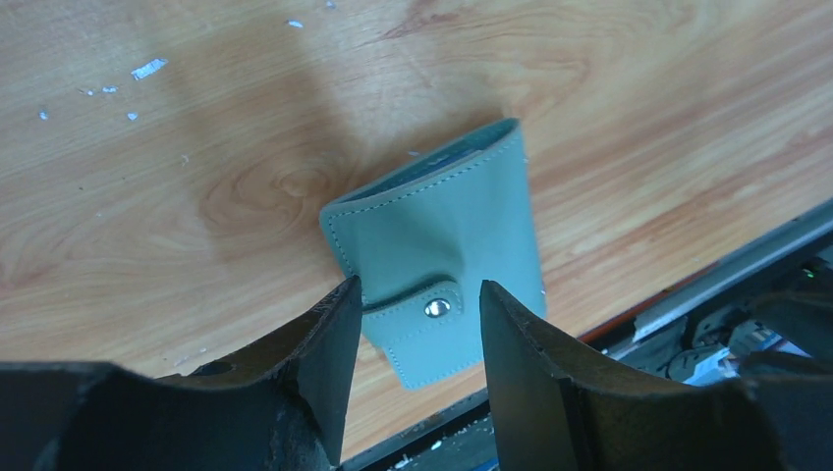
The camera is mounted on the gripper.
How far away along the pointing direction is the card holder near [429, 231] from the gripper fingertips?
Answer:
1.2 centimeters
